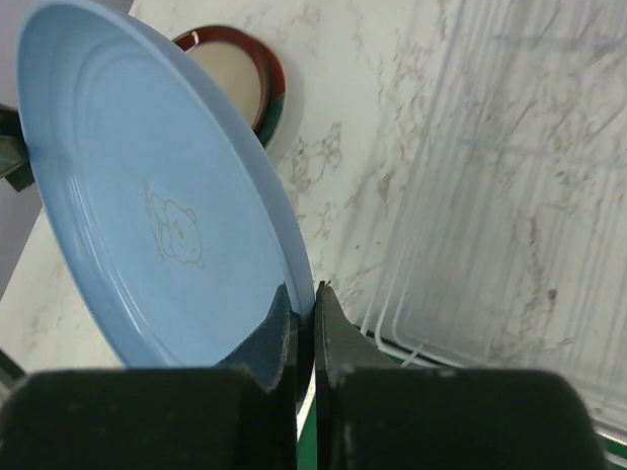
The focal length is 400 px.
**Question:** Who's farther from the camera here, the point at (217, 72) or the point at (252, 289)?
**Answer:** The point at (217, 72).

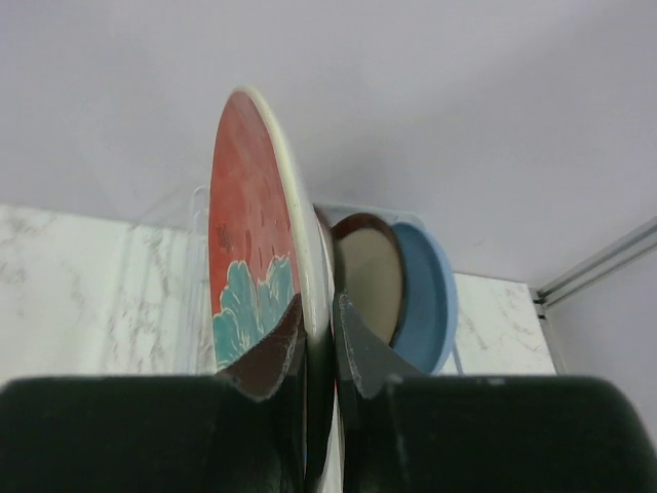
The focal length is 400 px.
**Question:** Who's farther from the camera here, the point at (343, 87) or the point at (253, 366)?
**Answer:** The point at (343, 87).

